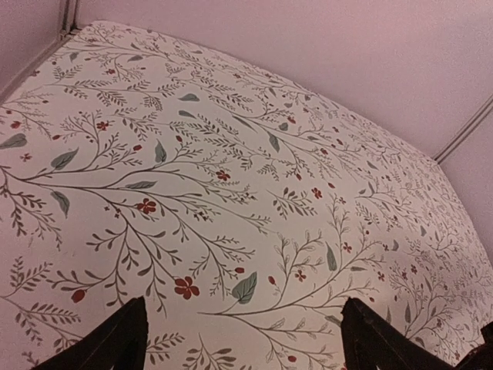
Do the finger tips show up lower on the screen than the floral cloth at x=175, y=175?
Yes.

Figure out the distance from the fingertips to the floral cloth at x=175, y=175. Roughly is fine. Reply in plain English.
Straight-line range from the fingertips to the floral cloth at x=175, y=175: 175 millimetres.

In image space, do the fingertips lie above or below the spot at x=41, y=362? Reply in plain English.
The fingertips appear above the spot at x=41, y=362 in the picture.

